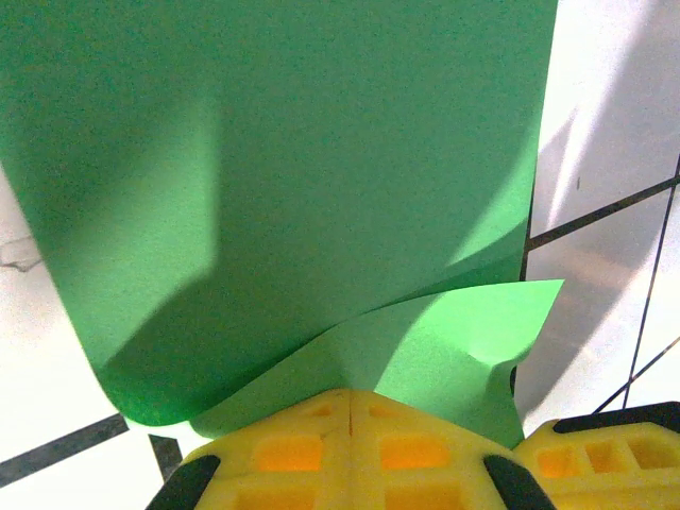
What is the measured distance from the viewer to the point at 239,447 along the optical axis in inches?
2.62

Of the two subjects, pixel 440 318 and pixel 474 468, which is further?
pixel 440 318

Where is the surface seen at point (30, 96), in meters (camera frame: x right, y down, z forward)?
(-0.036, -0.019, 0.049)

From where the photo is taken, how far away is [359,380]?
9.3 cm

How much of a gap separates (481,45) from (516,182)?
3.5cm

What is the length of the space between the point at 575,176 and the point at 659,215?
75 millimetres

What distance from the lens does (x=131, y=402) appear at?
0.066 meters

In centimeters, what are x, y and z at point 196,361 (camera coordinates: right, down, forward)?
(-2.4, 1.7, 7.0)

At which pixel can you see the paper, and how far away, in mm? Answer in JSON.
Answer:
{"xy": [287, 181], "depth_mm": 70}

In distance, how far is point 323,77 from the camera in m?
0.068

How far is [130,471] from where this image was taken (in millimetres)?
69

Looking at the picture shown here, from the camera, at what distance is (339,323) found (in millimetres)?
85

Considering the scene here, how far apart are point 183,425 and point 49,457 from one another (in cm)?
1.9

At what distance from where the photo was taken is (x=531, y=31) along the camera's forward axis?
92mm

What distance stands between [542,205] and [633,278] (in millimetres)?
87

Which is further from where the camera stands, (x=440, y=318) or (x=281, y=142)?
(x=440, y=318)

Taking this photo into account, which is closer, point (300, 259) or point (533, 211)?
point (300, 259)

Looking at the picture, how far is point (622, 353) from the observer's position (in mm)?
187
